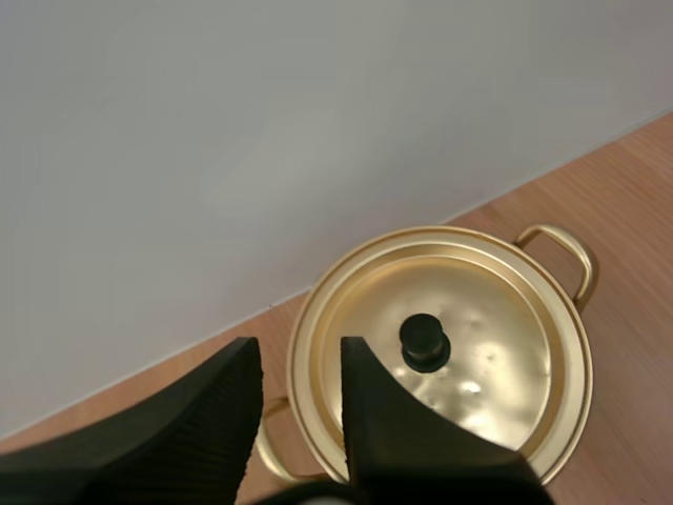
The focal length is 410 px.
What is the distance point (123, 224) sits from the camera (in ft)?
0.790

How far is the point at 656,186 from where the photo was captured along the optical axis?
32.5 centimetres

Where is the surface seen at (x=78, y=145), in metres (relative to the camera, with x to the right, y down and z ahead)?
(-0.128, -0.051, 0.194)

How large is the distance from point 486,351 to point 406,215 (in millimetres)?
149

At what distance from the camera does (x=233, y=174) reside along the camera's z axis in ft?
0.800

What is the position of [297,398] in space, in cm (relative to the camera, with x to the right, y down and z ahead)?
(-2.8, 8.6, 24.0)

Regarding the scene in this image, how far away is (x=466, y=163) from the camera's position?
0.320 metres

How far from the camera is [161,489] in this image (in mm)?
64

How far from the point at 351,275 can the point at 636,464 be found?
0.204 m

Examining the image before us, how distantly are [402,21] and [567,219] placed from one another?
21.6 centimetres

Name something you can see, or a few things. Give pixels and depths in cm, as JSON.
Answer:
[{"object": "lid", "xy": [478, 337], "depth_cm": 23.0}]

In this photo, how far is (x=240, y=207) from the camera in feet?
0.874

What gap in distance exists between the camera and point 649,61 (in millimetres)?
309

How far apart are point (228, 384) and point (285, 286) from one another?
26.2 centimetres

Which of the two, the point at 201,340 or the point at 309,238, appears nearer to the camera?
the point at 309,238

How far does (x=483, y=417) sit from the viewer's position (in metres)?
0.210

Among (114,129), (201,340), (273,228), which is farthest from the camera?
(201,340)

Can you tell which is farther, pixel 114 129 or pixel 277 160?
pixel 277 160
